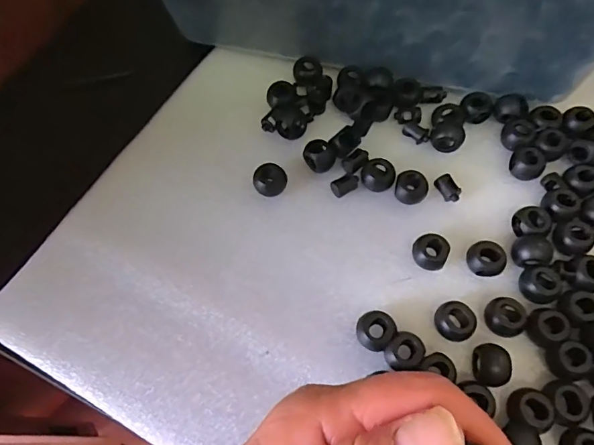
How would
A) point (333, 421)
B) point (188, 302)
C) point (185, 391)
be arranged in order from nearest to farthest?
point (333, 421) → point (185, 391) → point (188, 302)

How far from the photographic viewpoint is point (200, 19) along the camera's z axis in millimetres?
326

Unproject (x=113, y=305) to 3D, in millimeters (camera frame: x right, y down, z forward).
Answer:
(-102, 46, 246)

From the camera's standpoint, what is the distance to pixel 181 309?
23.7cm

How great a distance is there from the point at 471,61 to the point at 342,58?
0.09 m

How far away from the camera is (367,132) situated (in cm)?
28.2

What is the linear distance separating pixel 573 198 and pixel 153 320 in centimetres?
23.5

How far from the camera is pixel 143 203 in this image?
28.9 centimetres

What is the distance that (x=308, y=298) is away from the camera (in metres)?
0.23

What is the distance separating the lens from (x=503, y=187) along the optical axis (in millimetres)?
260

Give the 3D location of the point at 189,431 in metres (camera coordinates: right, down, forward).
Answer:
(-0.050, 0.097, 0.207)

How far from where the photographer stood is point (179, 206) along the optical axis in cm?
27.6

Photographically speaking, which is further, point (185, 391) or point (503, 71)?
point (503, 71)

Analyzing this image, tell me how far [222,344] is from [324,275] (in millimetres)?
64

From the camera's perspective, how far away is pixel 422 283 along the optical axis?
0.770ft

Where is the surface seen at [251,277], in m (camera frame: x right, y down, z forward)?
(-0.024, 0.030, 0.240)

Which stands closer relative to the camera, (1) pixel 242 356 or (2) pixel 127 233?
(1) pixel 242 356

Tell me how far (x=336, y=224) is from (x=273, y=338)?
7.4 cm

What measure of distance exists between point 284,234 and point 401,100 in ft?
0.38

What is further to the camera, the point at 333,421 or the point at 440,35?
the point at 440,35

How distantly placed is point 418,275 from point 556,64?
0.14m

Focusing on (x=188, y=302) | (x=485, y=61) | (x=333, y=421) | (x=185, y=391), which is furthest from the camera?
(x=485, y=61)

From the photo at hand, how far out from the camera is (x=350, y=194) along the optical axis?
0.26 metres
